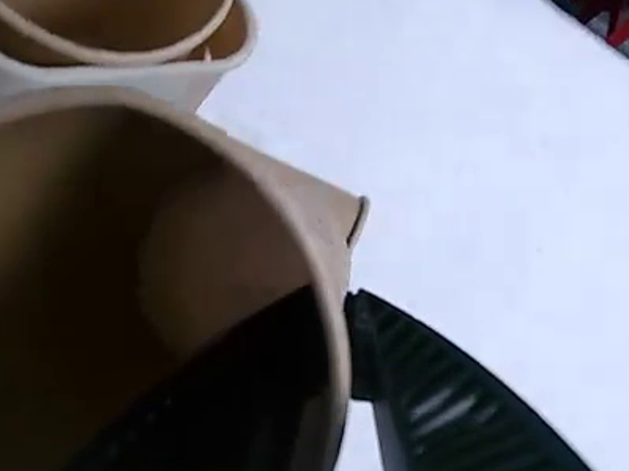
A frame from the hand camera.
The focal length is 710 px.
farther from camera (the spot at (521, 465) vs the spot at (514, 202)) - the spot at (514, 202)
camera depth of the spot at (289, 55) - 40.6 centimeters
the spot at (497, 345) distance from viewpoint - 41.2 centimeters
the spot at (357, 180) observed depth - 40.1 centimeters
camera range to the spot at (598, 307) - 45.9 centimeters
camera range to the spot at (383, 361) - 11.5 centimeters
point-to-point distance the spot at (514, 202)–the spot at (598, 307) - 9.1 centimeters
